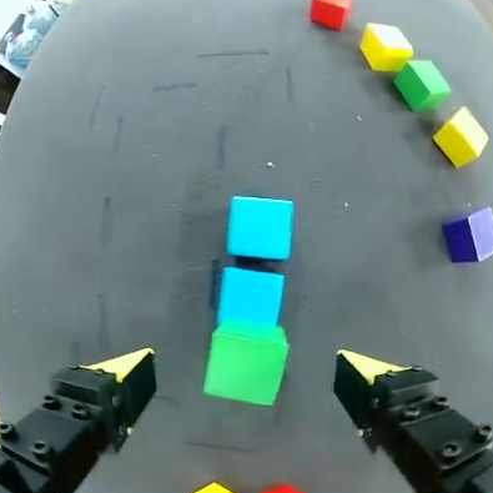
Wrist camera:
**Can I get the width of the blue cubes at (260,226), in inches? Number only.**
1.2

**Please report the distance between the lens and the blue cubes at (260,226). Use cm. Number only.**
12.9

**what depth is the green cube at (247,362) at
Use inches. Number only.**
4.0

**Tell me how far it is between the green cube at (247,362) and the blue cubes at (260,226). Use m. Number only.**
0.065

